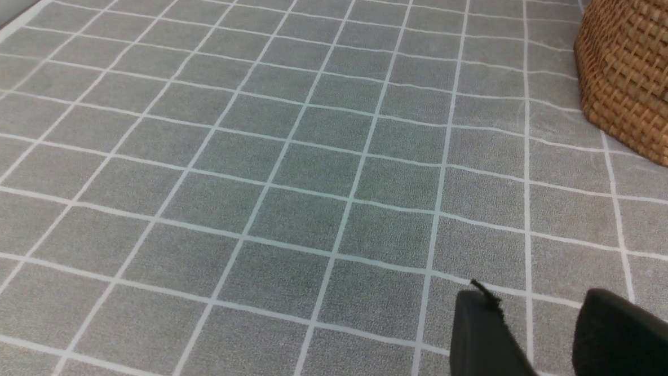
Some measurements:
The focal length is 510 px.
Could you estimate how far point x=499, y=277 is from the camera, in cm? Around 25.0 cm.
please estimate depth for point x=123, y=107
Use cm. 33.9 cm, roughly.
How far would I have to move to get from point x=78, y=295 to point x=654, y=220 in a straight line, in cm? Around 29.9 cm.
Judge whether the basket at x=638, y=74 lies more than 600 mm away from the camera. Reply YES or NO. NO.
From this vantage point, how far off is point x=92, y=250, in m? It's roughly 0.257 m from the lens.
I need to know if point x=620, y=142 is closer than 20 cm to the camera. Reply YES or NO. NO.
